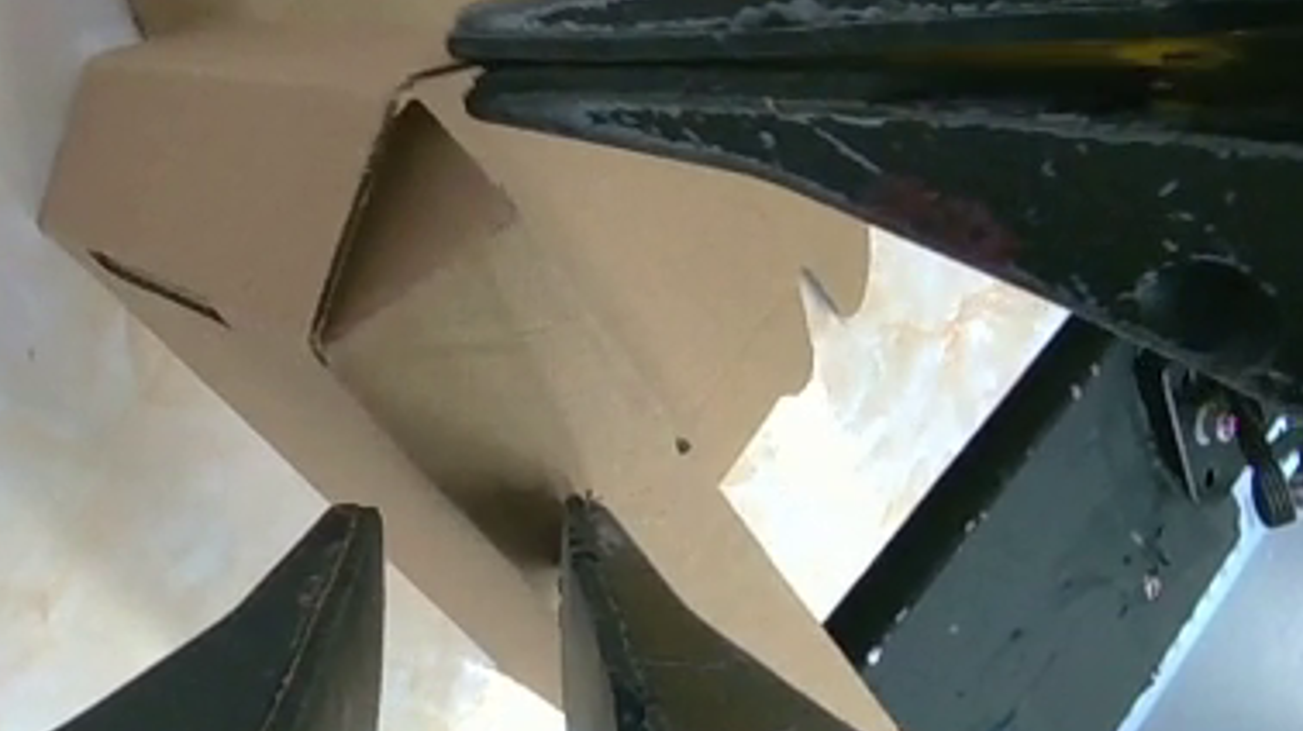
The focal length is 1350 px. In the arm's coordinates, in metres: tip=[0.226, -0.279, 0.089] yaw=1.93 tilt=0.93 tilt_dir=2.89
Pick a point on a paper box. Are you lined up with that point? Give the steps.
Paper box: pixel (484, 325)
Going straight down, the gripper lands at: (467, 537)
Gap right in the picture ≈ -0.004 m
Gap up in the picture ≈ 0.025 m
Picture right, in the arm's axes = (cos(yaw), sin(yaw)) = (cos(1.93), sin(1.93)) = (-0.352, 0.936)
Picture up, in the arm's axes = (-sin(yaw), cos(yaw)) = (-0.936, -0.352)
Move = gap right × picture right + gap up × picture up = -0.004 × (-0.352, 0.936) + 0.025 × (-0.936, -0.352) = (-0.022, -0.013) m
Goal = tip + move = (0.226, -0.279) + (-0.022, -0.013) = (0.204, -0.292) m
Distance to move = √((-0.022)² + (-0.013)²) = 0.026 m
Lined up (within 0.02 m)? 0.026 ≥ 0.02, so no
